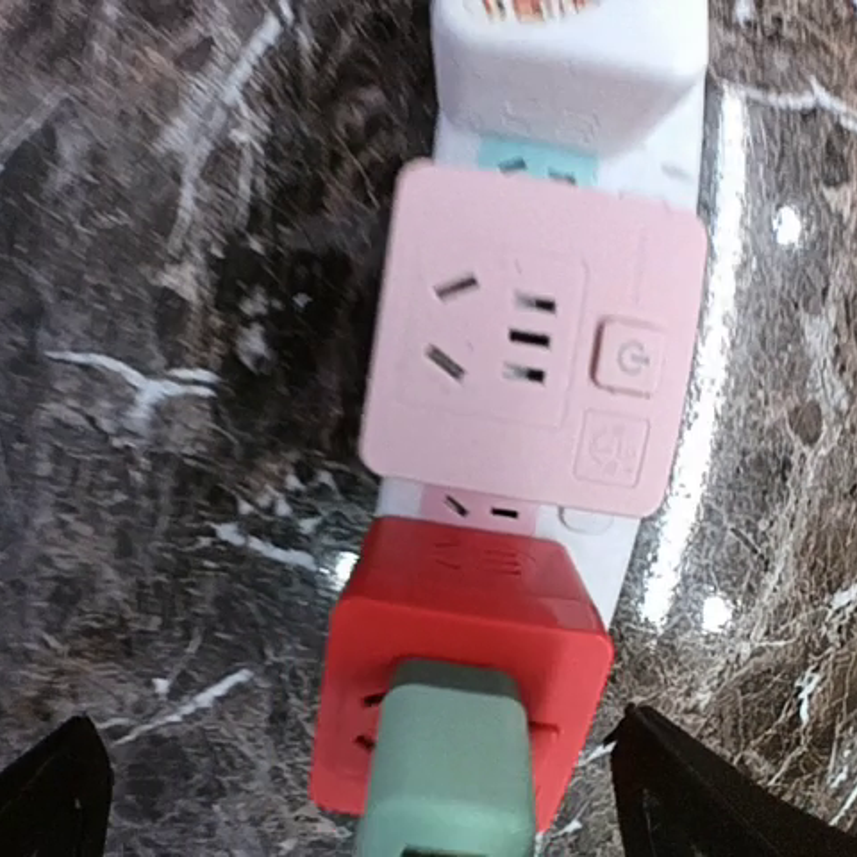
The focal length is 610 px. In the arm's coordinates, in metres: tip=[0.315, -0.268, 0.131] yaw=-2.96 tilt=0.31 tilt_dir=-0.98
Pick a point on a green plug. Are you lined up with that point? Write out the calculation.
Green plug: at (449, 786)
Spot straight below the gripper: (365, 755)
Error right in the image ≈ 0.014 m
Error up in the image ≈ 0.004 m
Image right, in the arm's axes = (cos(yaw), sin(yaw)) = (cos(-2.96), sin(-2.96)) = (-0.984, -0.181)
Image up, in the arm's axes = (-sin(yaw), cos(yaw)) = (0.181, -0.984)
Move = error right * image right + error up * image up = 0.014 * (-0.984, -0.181) + 0.004 * (0.181, -0.984) = (-0.013, -0.006) m
Target = tip + move = (0.315, -0.268) + (-0.013, -0.006) = (0.302, -0.274) m
Distance to move = sqrt((-0.013)^2 + (-0.006)^2) = 0.014 m
Lined up (within 0.02 m)? 0.014 < 0.02, so yes
